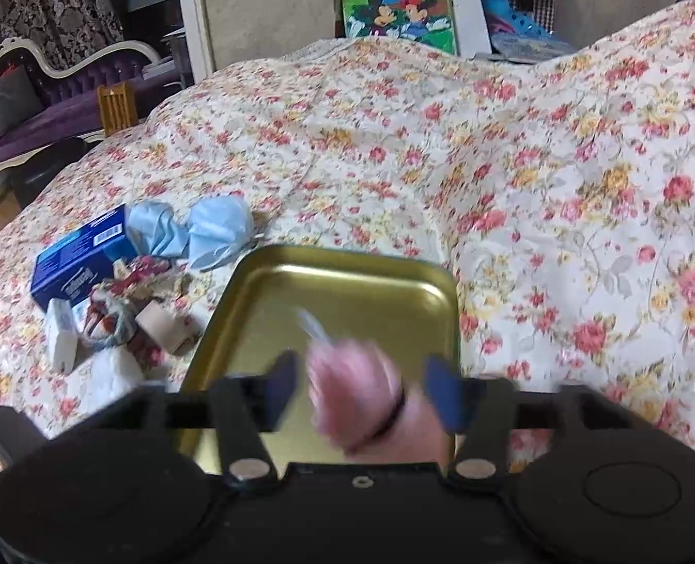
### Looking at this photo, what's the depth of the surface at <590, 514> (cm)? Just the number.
4.0

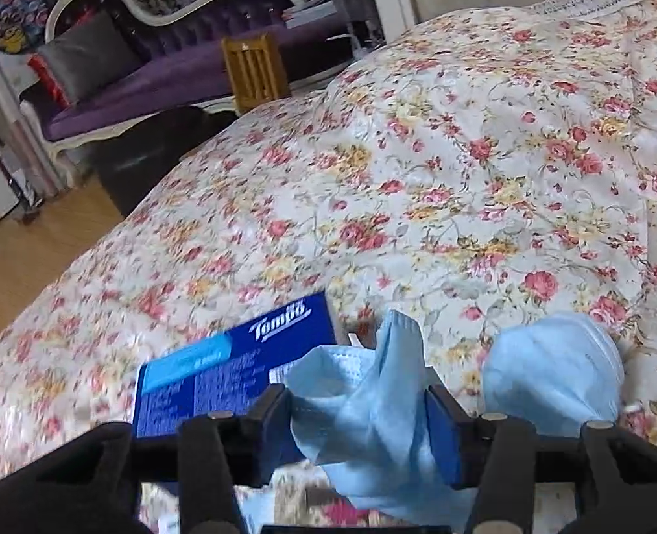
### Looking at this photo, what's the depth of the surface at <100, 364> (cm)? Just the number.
44.0

